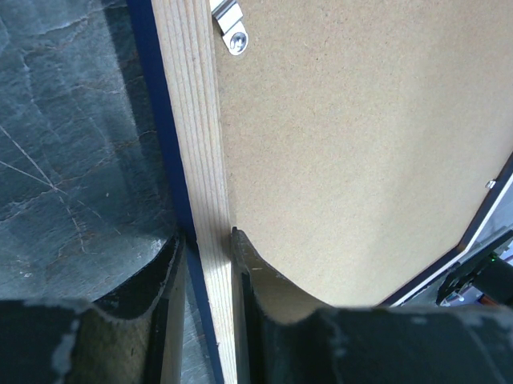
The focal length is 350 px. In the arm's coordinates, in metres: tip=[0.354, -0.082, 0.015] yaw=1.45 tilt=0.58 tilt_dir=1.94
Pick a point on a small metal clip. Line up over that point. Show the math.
Small metal clip: pixel (232, 39)
Where the gripper would land: (203, 228)
Error right in the image ≈ 0.009 m
Error up in the image ≈ 0.079 m
Image right, in the arm's axes = (cos(yaw), sin(yaw)) = (cos(1.45), sin(1.45)) = (0.121, 0.993)
Image up, in the arm's axes = (-sin(yaw), cos(yaw)) = (-0.993, 0.121)
Move = error right × image right + error up × image up = 0.009 × (0.121, 0.993) + 0.079 × (-0.993, 0.121) = (-0.077, 0.018) m
New position = tip + move = (0.354, -0.082) + (-0.077, 0.018) = (0.277, -0.064) m
Length of the move = √((-0.077)² + 0.018²) = 0.079 m
Lined up already (within 0.02 m)? 0.079 ≥ 0.02, so no
